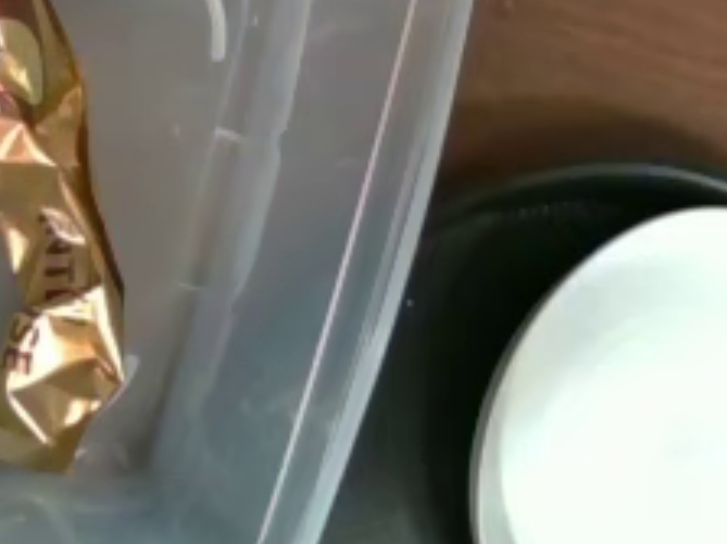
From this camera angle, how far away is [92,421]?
1.006 ft

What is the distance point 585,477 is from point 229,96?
18.7 centimetres

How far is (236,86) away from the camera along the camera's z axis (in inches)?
12.60

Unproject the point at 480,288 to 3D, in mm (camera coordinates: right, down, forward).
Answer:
(39, 6, 364)

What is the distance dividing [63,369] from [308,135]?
0.09 m

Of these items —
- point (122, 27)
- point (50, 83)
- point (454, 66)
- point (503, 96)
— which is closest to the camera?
point (454, 66)

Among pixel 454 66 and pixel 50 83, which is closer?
pixel 454 66

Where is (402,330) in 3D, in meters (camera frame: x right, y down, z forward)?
(0.012, 0.020, 0.351)

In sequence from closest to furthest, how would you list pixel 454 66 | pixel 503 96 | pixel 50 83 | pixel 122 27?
1. pixel 454 66
2. pixel 50 83
3. pixel 122 27
4. pixel 503 96

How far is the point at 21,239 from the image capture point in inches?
10.71

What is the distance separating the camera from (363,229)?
0.772ft

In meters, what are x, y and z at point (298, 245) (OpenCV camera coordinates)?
(-0.017, -0.006, 0.270)

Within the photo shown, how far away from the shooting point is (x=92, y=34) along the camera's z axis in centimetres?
30.1

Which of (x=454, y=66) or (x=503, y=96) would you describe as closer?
(x=454, y=66)

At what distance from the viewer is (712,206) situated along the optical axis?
39.2 centimetres

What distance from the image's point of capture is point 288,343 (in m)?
0.25

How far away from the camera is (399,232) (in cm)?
23.3

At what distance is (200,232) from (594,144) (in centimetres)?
15.2

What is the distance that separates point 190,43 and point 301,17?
34 millimetres

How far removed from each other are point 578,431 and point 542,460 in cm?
1.8

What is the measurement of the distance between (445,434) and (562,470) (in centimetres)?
5.0

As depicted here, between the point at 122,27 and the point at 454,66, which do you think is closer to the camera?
the point at 454,66

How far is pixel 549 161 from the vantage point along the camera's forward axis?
37.8 cm
